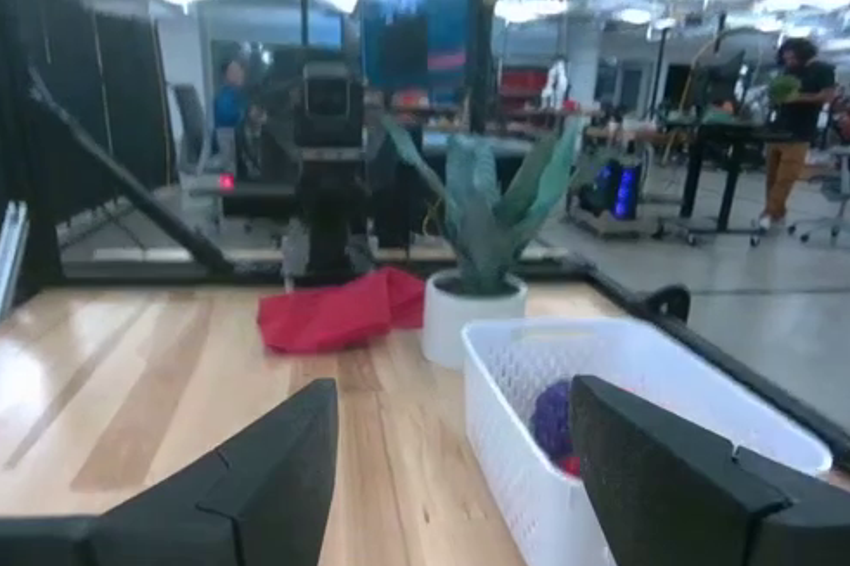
[request] How much approach distance remains between the fingertips and the potted plant?
[reply] 380 mm
[request] Compute the lateral displacement of the potted plant from the center of the fingertips.
[reply] Right 68 mm
[request] For the next grasp on the white bin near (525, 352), shift left or shift right?
[reply] Right
